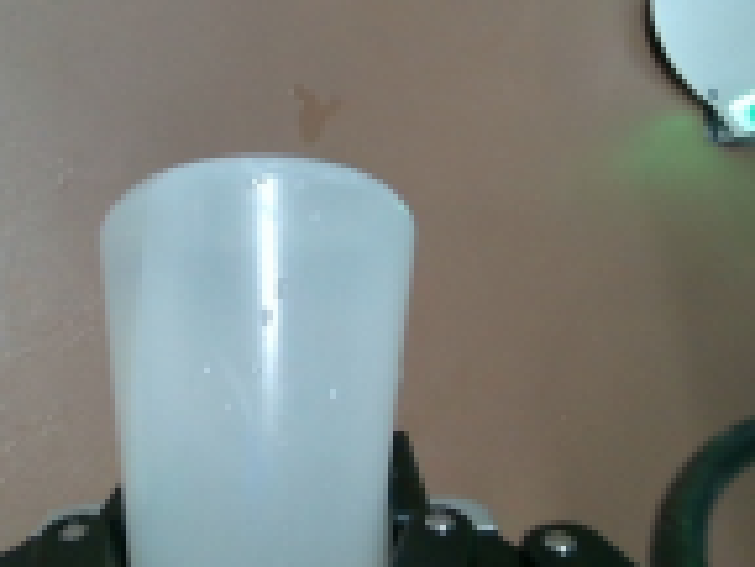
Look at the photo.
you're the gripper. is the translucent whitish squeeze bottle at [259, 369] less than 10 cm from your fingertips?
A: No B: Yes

B

